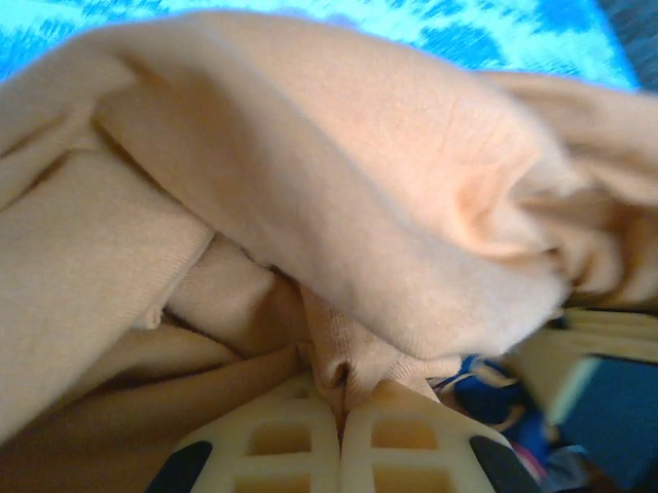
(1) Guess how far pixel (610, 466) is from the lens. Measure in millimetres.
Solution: about 153 millimetres
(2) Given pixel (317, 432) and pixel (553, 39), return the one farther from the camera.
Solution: pixel (553, 39)
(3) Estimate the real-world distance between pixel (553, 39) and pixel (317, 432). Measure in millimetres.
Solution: about 532 millimetres
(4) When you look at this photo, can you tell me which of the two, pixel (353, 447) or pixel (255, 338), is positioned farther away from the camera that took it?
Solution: pixel (255, 338)
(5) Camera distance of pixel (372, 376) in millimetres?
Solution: about 75 millimetres
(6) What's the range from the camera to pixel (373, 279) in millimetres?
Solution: about 67 millimetres
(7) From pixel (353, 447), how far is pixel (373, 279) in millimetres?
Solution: about 26 millimetres
